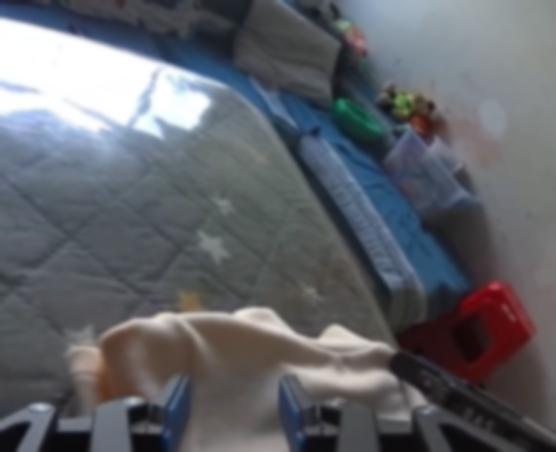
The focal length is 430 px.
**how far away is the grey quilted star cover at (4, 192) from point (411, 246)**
It's about 1.494 m.

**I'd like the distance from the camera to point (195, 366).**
The camera is 0.179 m from point (195, 366).

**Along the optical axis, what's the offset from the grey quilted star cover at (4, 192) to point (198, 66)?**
1.294 m.

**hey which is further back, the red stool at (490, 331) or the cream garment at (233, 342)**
The red stool is further.

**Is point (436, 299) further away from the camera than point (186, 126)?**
Yes.

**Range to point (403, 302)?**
Depth: 1.337 m.

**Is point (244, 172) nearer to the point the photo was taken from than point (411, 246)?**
Yes.

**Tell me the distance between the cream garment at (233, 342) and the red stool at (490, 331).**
Around 1.565 m.

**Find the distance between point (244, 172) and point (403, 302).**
1.077 m or so.

